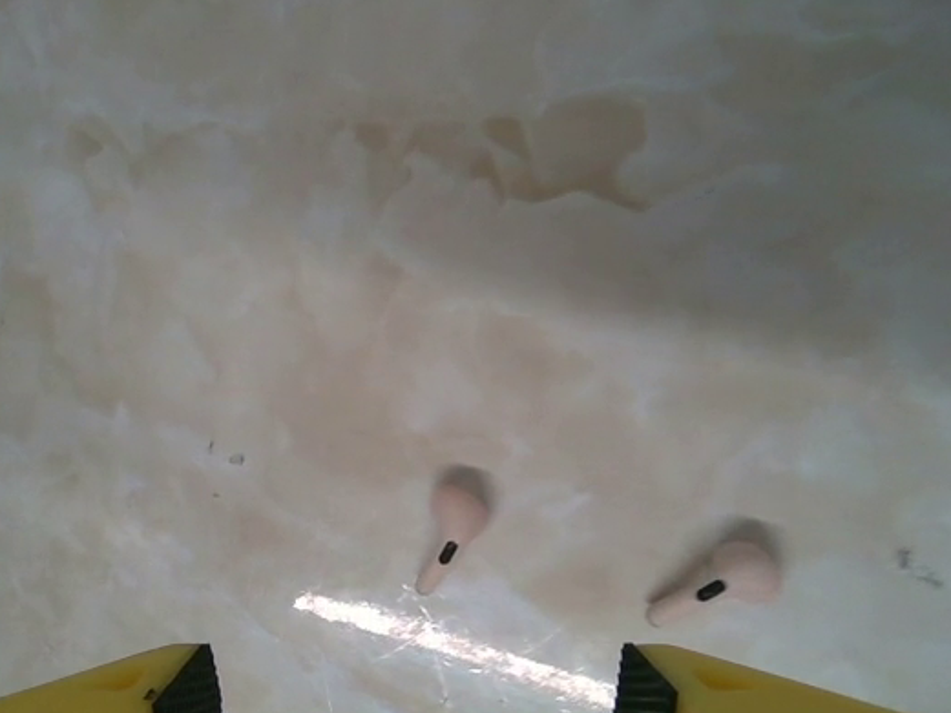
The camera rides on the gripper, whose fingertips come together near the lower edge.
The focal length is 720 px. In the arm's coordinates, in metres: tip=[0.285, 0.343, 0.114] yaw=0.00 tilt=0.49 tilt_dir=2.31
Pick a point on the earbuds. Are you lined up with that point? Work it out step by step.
Earbuds: pixel (457, 511)
Going straight down, the gripper lands at: (547, 506)
Error right in the picture ≈ -0.024 m
Error up in the picture ≈ -0.003 m
Picture right, in the arm's axes = (cos(yaw), sin(yaw)) = (cos(0.00), sin(0.00)) = (1.000, 0.000)
Picture up, in the arm's axes = (-sin(yaw), cos(yaw)) = (0.000, 1.000)
Move = error right * picture right + error up * picture up = -0.024 * (1.000, 0.000) + (-0.003) * (0.000, 1.000) = (-0.024, -0.003) m
Goal = tip + move = (0.285, 0.343) + (-0.024, -0.003) = (0.261, 0.340) m
Distance to move = sqrt((-0.024)^2 + (-0.003)^2) = 0.024 m
Lined up (within 0.02 m)? 0.024 >= 0.02, so no
